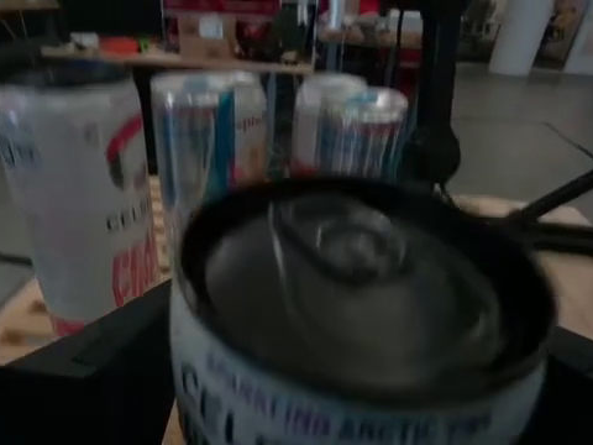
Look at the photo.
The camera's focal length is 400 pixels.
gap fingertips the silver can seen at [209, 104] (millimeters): 165
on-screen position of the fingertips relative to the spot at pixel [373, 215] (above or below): below
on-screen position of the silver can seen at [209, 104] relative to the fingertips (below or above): above
